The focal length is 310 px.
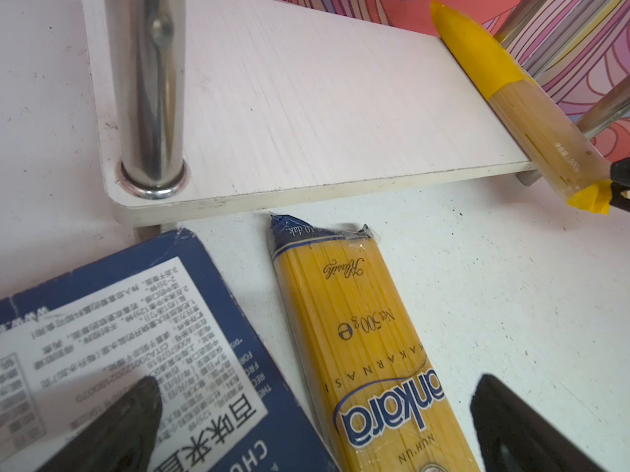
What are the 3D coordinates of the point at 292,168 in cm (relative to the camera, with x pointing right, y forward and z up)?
(-1.4, 18.6, 3.8)

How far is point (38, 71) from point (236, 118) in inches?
6.57

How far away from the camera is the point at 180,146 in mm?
137

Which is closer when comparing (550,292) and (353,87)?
(353,87)

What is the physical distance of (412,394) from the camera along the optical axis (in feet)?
0.634

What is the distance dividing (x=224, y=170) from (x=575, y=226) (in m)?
0.492

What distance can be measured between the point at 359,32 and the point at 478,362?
0.311 metres

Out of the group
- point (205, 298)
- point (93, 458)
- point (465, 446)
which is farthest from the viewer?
point (465, 446)

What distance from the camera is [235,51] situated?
0.729 feet

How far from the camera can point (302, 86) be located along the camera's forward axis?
233 millimetres

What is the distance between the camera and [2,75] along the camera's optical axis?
0.212m

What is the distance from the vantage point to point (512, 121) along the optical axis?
0.334 meters

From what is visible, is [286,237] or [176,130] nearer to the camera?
[176,130]

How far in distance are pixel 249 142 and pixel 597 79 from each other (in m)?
0.870

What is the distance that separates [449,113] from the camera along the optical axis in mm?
306

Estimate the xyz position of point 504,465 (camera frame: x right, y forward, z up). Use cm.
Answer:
(4.7, 8.1, -5.3)

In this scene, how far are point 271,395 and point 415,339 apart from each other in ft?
0.428

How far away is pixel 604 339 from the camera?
1.106 feet

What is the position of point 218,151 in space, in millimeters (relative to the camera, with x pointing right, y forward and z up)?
(-54, 171, 44)

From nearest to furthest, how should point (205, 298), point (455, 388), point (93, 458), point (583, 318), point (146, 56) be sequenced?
point (93, 458)
point (146, 56)
point (205, 298)
point (455, 388)
point (583, 318)

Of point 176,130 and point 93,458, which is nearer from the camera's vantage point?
point 93,458

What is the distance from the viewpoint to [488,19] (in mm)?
626

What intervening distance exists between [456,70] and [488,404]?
1.278 feet
